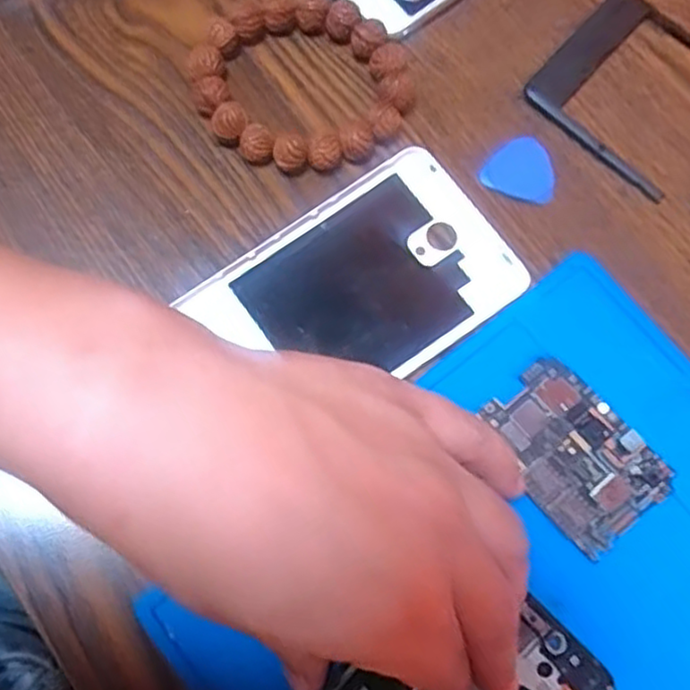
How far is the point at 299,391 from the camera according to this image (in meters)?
0.190

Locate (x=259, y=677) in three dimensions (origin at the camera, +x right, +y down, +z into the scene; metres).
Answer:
(-0.032, 0.120, 0.243)

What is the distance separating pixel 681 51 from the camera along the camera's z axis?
0.338 m

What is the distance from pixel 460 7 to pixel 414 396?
19.7 centimetres

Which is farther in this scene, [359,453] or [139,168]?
[139,168]

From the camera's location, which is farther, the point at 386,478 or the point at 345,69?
the point at 345,69

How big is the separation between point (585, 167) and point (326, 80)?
117 millimetres

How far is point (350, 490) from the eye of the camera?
0.179 m

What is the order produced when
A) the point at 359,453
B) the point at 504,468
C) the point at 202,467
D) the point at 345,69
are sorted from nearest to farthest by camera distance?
the point at 202,467, the point at 359,453, the point at 504,468, the point at 345,69

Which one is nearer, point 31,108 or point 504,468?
point 504,468

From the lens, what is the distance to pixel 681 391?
298 mm

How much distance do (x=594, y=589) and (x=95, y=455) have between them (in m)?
0.198

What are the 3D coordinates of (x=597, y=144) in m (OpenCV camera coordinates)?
(0.103, -0.085, 0.320)

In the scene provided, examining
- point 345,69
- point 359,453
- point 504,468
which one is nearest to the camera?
point 359,453

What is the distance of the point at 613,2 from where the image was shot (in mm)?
335

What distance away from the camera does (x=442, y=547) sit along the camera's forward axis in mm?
192

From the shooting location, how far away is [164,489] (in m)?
0.163

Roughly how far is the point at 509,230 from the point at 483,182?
0.024 metres

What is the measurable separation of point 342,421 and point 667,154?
215 millimetres

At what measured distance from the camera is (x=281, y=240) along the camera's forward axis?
284mm

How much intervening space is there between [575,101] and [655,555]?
0.189m

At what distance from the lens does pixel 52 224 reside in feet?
0.902

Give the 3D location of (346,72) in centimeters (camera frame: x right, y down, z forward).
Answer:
(-0.2, -11.9, 31.1)
